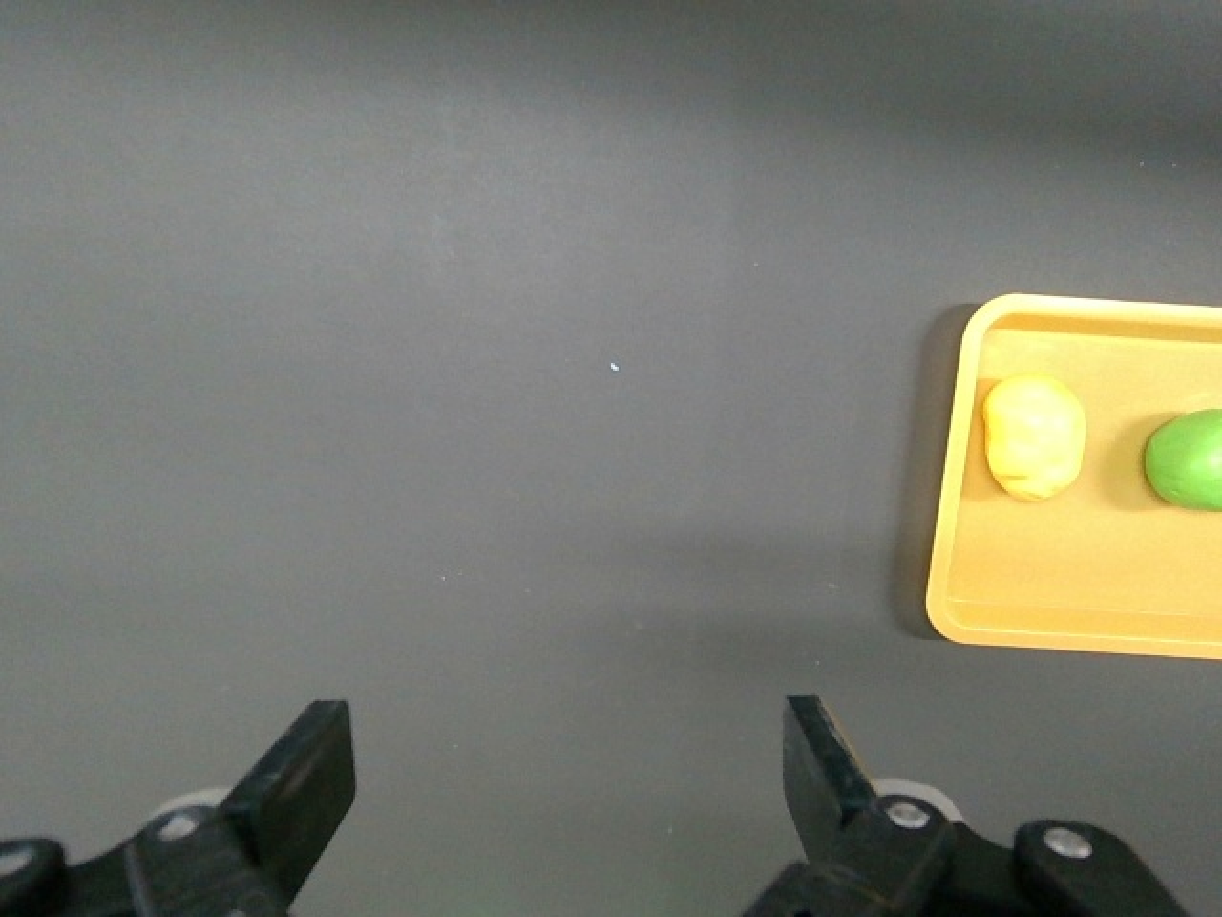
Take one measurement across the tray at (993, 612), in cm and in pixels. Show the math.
Physical size ≈ 26.5 cm
Opposite edges: (1055, 648), (1075, 298)
Size in the image = √((1075 - 1055)² + (648 - 298)²) = 351 px
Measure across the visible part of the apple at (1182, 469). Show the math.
Physical size ≈ 6.8 cm
Opposite edges: (1182, 415), (1182, 507)
Size in the image = 507 - 415 = 92 px
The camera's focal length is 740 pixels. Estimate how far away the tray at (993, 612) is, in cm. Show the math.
Distance = focal length · physical size / size in the image = 740 · 26.5 / 351 = 55.9 cm
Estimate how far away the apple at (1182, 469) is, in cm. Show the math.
Distance = focal length · physical size / size in the image = 740 · 6.8 / 92 = 54.7 cm
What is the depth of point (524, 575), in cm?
59.1
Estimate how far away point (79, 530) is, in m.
0.587
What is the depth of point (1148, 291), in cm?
55.1
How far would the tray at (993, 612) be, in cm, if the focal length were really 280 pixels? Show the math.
Distance = focal length · physical size / size in the image = 280 · 26.5 / 351 = 21.1 cm
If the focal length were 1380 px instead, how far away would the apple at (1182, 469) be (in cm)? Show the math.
Distance = focal length · physical size / size in the image = 1380 · 6.8 / 92 = 102.0 cm
